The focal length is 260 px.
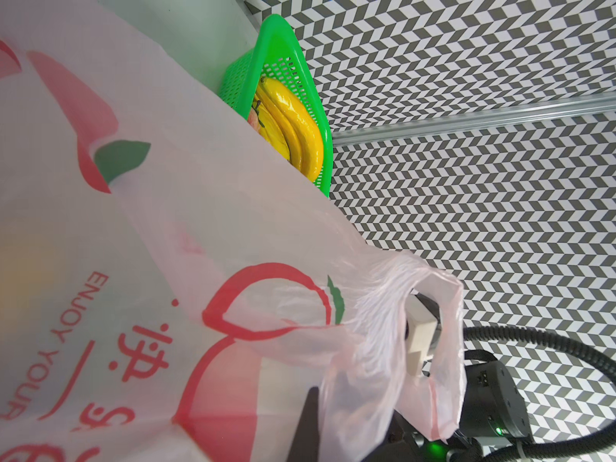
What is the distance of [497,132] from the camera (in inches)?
29.56

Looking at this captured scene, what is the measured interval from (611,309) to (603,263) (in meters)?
0.11

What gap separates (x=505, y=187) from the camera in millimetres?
730

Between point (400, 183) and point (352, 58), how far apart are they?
38.9 centimetres

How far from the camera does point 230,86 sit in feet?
1.25

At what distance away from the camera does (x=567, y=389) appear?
629 millimetres

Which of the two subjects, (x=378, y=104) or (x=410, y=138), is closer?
(x=378, y=104)

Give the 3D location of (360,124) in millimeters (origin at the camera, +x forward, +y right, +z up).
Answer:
(866, 176, 319)

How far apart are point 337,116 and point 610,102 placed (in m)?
0.67

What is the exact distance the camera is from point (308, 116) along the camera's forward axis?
435 mm

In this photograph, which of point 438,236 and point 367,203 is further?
point 367,203

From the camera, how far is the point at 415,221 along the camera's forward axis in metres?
0.82

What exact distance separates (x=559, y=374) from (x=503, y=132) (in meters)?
0.62

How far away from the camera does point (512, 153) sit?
2.401 feet

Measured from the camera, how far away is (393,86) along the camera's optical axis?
2.229 feet

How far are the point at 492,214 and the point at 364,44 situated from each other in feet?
1.78

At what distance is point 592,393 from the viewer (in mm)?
607

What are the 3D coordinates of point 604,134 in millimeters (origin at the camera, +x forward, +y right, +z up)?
(656, 736, 226)

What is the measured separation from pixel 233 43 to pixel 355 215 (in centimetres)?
59.6

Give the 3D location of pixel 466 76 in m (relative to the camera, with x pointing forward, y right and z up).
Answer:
(0.629, 0.370, 0.338)

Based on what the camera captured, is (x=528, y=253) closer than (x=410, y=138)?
Yes
